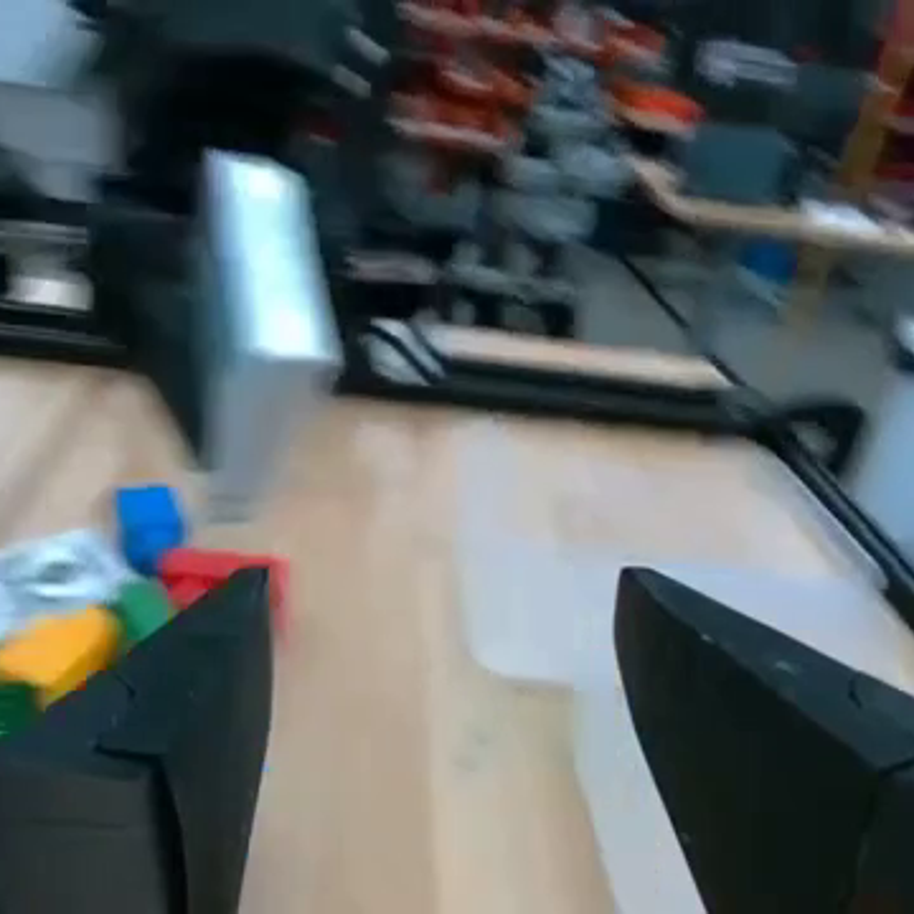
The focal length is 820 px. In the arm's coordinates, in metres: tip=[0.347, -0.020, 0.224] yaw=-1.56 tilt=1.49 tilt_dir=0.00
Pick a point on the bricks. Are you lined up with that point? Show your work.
Bricks: pixel (69, 651)
Spot straight below the gripper: below the image
Error right in the image ≈ -0.123 m
Error up in the image ≈ 0.196 m
Image right, in the arm's axes = (cos(yaw), sin(yaw)) = (cos(-1.56), sin(-1.56)) = (0.011, -1.000)
Image up, in the arm's axes = (-sin(yaw), cos(yaw)) = (1.000, 0.011)
Move = error right × image right + error up × image up = -0.123 × (0.011, -1.000) + 0.196 × (1.000, 0.011) = (0.195, 0.125) m
Target = tip + move = (0.347, -0.020) + (0.195, 0.125) = (0.542, 0.105) m
Distance to move = √(0.195² + 0.125²) = 0.232 m
Lined up (within 0.02 m)? 0.232 ≥ 0.02, so no
